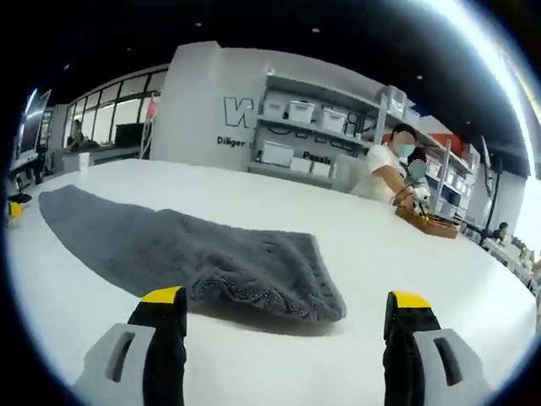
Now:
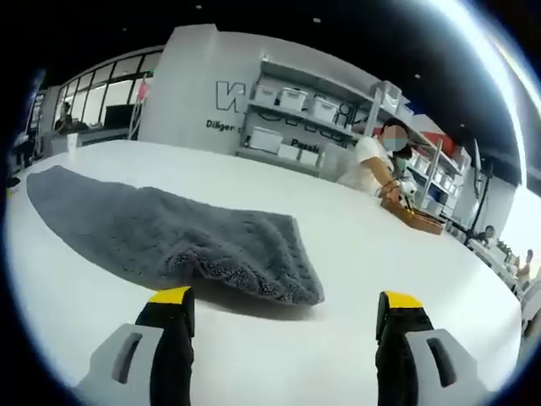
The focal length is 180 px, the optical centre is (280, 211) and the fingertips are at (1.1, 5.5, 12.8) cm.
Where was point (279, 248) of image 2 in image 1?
[302, 268]
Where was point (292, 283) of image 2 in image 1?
[316, 302]
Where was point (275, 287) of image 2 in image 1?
[301, 306]
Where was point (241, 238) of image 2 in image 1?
[262, 260]
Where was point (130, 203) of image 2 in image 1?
[149, 226]
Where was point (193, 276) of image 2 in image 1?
[221, 299]
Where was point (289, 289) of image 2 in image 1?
[314, 308]
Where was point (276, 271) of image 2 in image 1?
[301, 291]
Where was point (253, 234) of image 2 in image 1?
[272, 254]
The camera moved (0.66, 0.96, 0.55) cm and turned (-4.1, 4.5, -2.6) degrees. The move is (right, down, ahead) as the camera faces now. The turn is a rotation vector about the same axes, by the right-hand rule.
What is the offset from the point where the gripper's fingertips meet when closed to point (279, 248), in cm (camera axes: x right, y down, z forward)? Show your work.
Same point in image 1: (302, 268)
Lens distortion: small
Without the rotation = (302, 268) rotated by (4.1, -4.5, 2.6) degrees = (285, 254)
Disparity in x = 285 − 279 = 6 px, too small to triangulate
Depth by eye ≈ 18.6 cm
Right of the camera = (x − centre x) × depth ÷ focal length = (279 − 280) × 18.6 ÷ 180 = -0.1 cm
Down from the camera = (y − centre y) × depth ÷ focal length = (248 − 211) × 18.6 ÷ 180 = 3.8 cm
From the fingertips = (right, down, depth) − fingertips = (-0.1, 3.8, 18.6) − (1.1, 5.5, 12.8) = (-1.2, -1.7, 5.8) cm
Between the fingers? no
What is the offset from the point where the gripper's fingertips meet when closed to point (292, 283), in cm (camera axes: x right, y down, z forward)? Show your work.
Same point in image 1: (316, 302)
Lens distortion: too large to triangulate
Depth by eye ≈ 14.2 cm
Right of the camera ≈ 1.0 cm
Down from the camera ≈ 6.1 cm
From the fingertips = (right, down, depth) − fingertips = (1.0, 6.1, 14.2) − (1.1, 5.5, 12.8) = (-0.1, 0.6, 1.4) cm
Between the fingers? maybe
